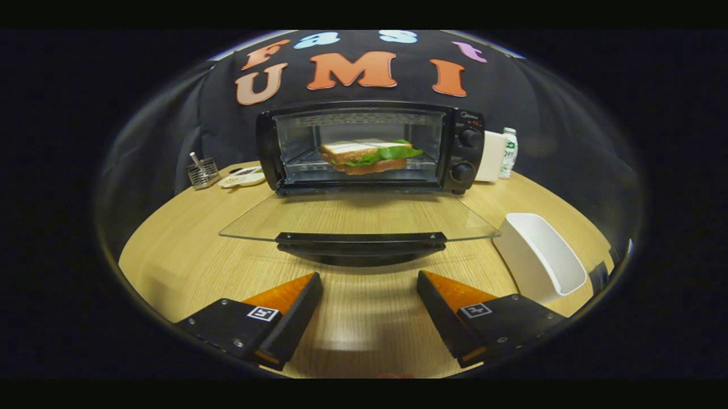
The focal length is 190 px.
**Question:** So how far away from us is the small white dish at (244,179) in this picture?
A) 44.6 centimetres
B) 24.4 centimetres
C) 81.6 centimetres
**Answer:** A)

**Question:** I'd like the distance from the camera to the point at (298,278).
A) 13.2 centimetres
B) 8.9 centimetres
C) 4.0 centimetres
D) 6.0 centimetres
**Answer:** A)

**Question:** Depth-wise, which is further back, the sandwich at (368,155) or the point at (323,328)?
A) the point at (323,328)
B) the sandwich at (368,155)
**Answer:** B)

**Question:** Camera-wise, the black toaster oven at (466,153) or the point at (427,317), which is closer?
A) the point at (427,317)
B) the black toaster oven at (466,153)
**Answer:** A)

**Question:** Say which is nearer to the lens: the point at (270,320) or the point at (474,183).
A) the point at (270,320)
B) the point at (474,183)
**Answer:** A)

